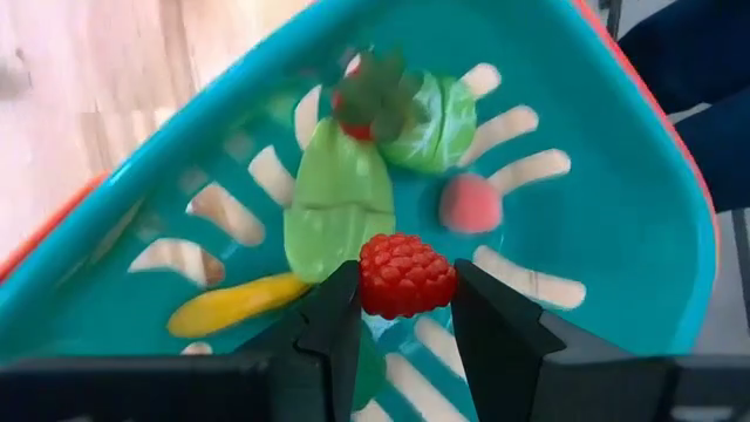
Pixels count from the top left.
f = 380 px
Not the length, the width: how wide is the red raspberry-like fruit?
2.5 cm

How far away from the viewer does the red raspberry-like fruit sit?
9.5 cm

